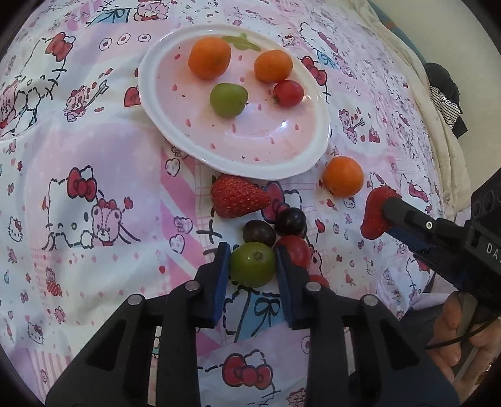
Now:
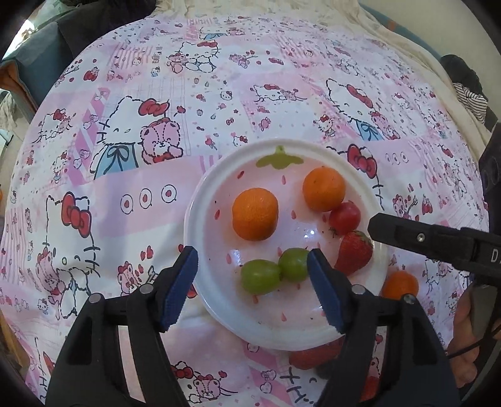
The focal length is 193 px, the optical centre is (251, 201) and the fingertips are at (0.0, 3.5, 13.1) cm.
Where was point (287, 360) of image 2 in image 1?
[208, 208]
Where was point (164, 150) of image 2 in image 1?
[153, 14]
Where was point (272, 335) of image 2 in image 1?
[199, 148]
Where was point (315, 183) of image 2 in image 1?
[266, 59]
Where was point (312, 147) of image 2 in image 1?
[271, 42]
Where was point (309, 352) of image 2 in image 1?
[238, 183]
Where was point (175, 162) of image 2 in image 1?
[158, 21]
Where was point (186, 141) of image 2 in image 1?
[172, 14]
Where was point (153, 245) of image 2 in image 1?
[115, 67]
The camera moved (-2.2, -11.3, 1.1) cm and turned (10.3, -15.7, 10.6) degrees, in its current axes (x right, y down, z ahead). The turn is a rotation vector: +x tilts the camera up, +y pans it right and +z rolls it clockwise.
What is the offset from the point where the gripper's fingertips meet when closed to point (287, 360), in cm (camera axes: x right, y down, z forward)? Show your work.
Match in image 1: (208, 208)
Lens distortion: too large to triangulate
Depth ≈ 12.9 cm
Right of the camera ≈ 3.2 cm
Down from the camera ≈ 14.5 cm
Offset = (right, down, depth) - fingertips = (3.2, 14.5, 12.9) - (0.0, 3.5, 13.1) = (3.2, 11.0, -0.2) cm
Is that point where the fingertips would close? no
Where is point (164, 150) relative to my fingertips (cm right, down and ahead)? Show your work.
Match in image 1: (153, 14)
Lens distortion: too large to triangulate
Depth ≈ 16.8 cm
Right of the camera ≈ -8.4 cm
Down from the camera ≈ -4.9 cm
Offset = (right, down, depth) - fingertips = (-8.4, -4.9, 16.8) - (0.0, 3.5, 13.1) = (-8.4, -8.4, 3.7) cm
Is that point where the fingertips would close? no
